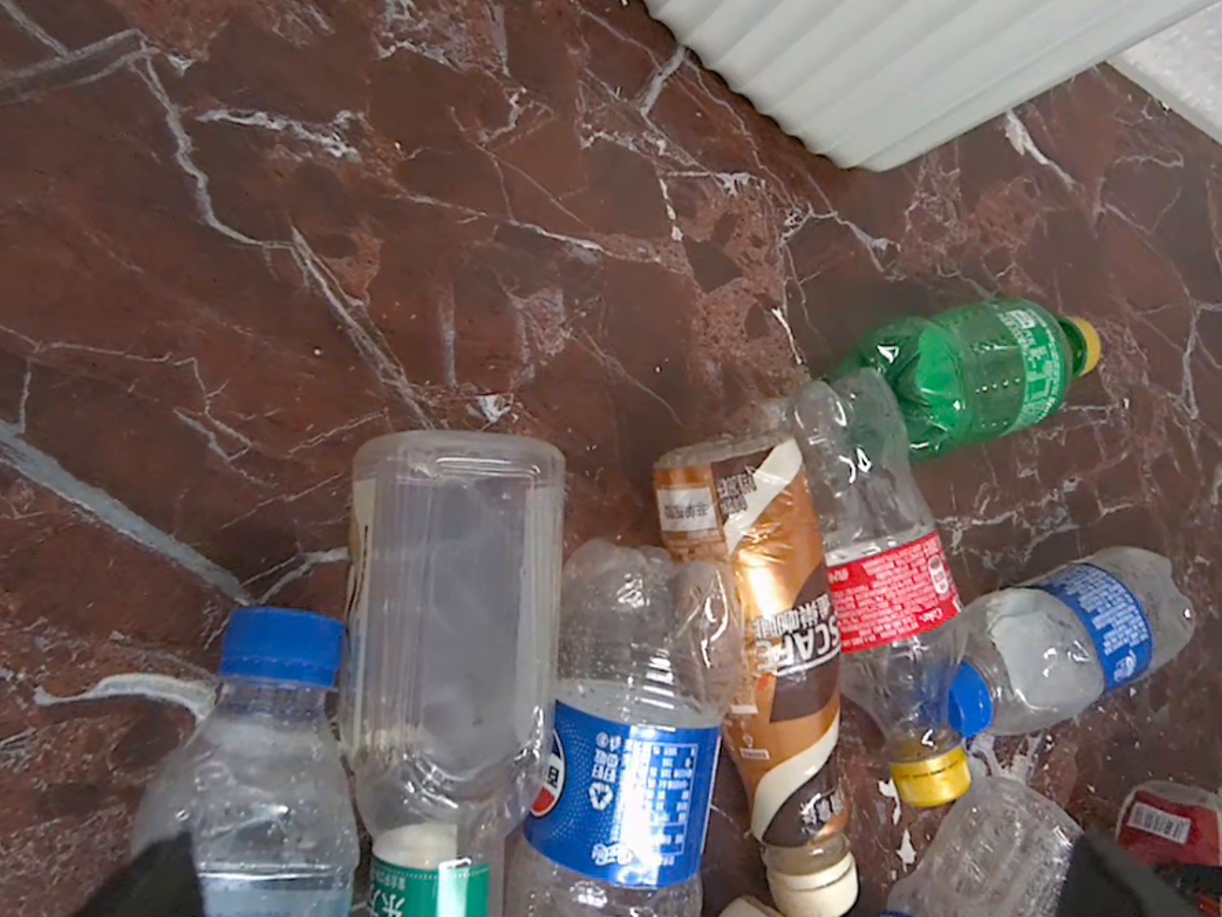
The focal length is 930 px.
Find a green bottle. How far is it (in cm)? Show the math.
Position in the image: (978, 368)
Edge pixels: (954, 310), (994, 438)
Apparent span = sqrt((994 - 954)^2 + (438 - 310)^2) = 134 px
Actual span: about 5.6 cm
Distance from the camera = focal length * actual span / apparent span = 930 * 5.6 / 134 = 38.9 cm
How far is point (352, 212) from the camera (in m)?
0.341
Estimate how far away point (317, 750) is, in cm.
24.7
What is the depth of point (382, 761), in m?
0.253
